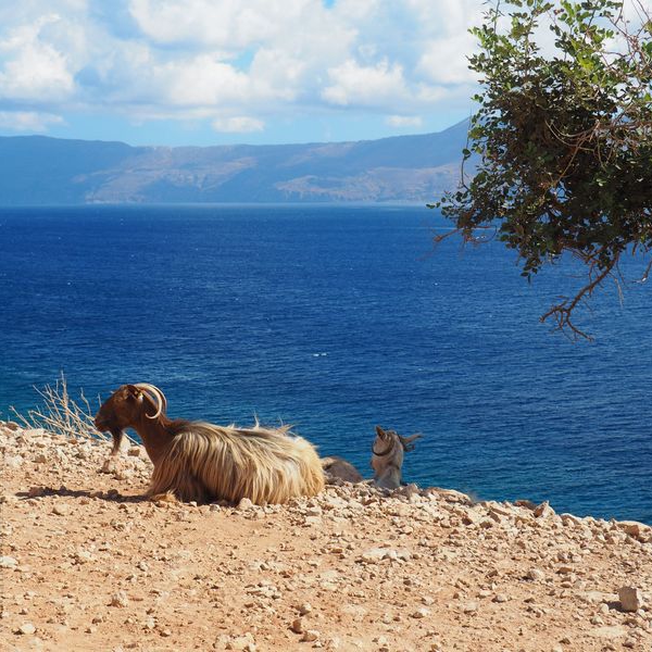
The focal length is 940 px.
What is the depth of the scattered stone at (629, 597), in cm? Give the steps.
Edges: (629, 586), (629, 612)
Actual size: about 23.3 cm
Size in pixels = 612 - 586 = 26 px
Distance = focal length * actual size / size in pixels = 940 * 23.3 / 26 = 842.4 cm
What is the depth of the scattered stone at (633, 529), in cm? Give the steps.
Edges: (617, 522), (640, 536)
Actual size: about 32.4 cm
Size in pixels = sqrt((640 - 617)^2 + (536 - 522)^2) = 27 px
Distance = focal length * actual size / size in pixels = 940 * 32.4 / 27 = 1128.0 cm
